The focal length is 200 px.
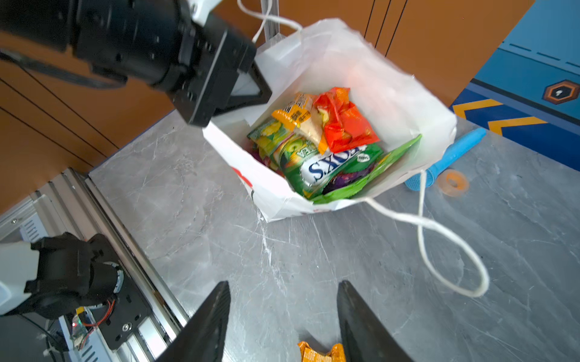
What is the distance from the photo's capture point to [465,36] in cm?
43.2

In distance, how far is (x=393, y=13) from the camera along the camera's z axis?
1.604 feet

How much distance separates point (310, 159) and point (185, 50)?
0.513ft

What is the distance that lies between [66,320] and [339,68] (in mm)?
579

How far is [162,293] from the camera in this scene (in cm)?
36.8

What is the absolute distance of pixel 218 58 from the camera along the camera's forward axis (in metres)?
0.125

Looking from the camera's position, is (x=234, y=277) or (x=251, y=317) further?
(x=234, y=277)

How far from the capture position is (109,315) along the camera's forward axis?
13.66 inches

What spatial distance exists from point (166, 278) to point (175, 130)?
34.3 centimetres

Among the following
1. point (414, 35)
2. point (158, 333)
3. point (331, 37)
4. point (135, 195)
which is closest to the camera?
point (331, 37)

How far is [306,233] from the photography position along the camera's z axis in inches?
15.71

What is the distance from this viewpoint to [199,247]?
0.398 meters

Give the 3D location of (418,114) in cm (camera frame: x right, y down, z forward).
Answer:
(15.2, -6.4, 22.7)

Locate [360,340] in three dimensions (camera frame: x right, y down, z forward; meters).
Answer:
(0.026, 0.052, 0.068)

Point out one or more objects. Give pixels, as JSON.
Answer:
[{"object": "loose orange packet", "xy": [323, 358]}]

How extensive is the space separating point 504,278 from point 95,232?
776mm

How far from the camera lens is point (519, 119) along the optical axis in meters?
0.460

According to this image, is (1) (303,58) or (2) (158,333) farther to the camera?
(2) (158,333)
